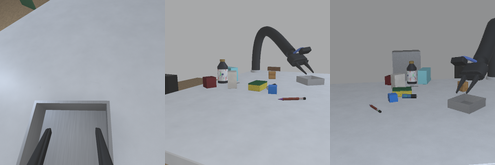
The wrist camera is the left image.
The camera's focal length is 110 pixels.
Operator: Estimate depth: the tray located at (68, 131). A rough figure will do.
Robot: The tray located at (68, 131) sits about 0.16 metres away.
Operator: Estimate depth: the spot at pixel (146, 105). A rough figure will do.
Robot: The spot at pixel (146, 105) sits about 0.17 metres away.
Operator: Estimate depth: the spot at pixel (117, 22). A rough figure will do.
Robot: The spot at pixel (117, 22) sits about 0.28 metres away.
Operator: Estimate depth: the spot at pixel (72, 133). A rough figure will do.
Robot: The spot at pixel (72, 133) sits about 0.16 metres away.
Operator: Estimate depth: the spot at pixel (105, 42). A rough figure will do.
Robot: The spot at pixel (105, 42) sits about 0.25 metres away.
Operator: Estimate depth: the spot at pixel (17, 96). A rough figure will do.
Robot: The spot at pixel (17, 96) sits about 0.21 metres away.
